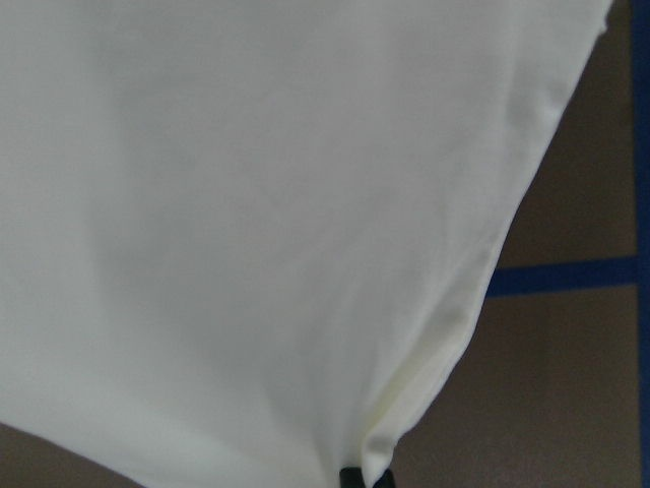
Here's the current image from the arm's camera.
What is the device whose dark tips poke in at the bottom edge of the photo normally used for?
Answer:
Gripping and holding objects
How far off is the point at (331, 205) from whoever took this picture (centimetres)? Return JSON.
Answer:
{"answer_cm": 17.3}
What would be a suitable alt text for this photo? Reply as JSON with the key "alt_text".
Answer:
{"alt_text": "Blurry close-up of a pale grey-white cloth over a brown surface marked with blue lines, with dark gripper tips at the bottom edge"}
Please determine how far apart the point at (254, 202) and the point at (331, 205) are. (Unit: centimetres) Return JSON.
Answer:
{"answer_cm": 2.9}
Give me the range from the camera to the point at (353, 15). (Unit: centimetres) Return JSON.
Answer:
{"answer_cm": 16.0}
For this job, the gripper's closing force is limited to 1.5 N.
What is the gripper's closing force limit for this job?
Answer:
1.5 N
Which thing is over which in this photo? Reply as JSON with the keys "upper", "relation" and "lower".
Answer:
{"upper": "pale grey-white cloth", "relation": "over", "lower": "brown surface with blue lines"}
